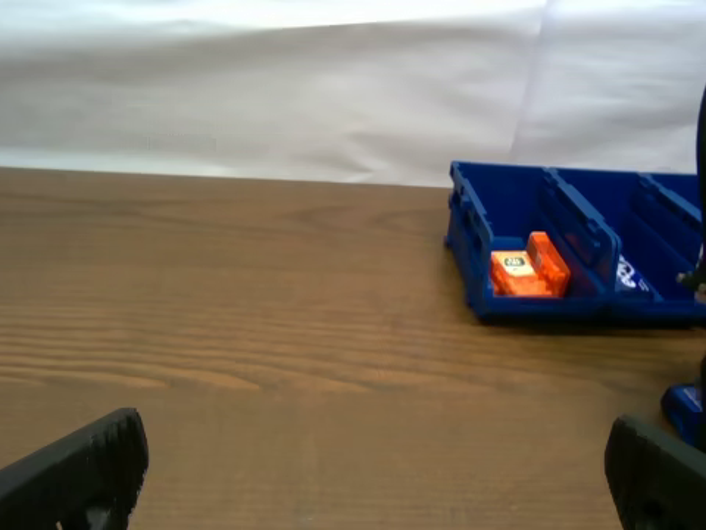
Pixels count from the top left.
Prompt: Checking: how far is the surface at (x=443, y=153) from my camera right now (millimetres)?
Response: around 576 mm

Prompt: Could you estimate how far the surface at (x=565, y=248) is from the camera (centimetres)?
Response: around 40.2 cm

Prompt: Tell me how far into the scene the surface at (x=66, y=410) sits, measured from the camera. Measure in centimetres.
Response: around 29.3 cm

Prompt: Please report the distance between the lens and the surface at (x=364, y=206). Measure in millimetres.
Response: around 556 mm

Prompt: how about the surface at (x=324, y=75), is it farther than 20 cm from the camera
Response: yes

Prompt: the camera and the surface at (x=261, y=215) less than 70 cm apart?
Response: yes

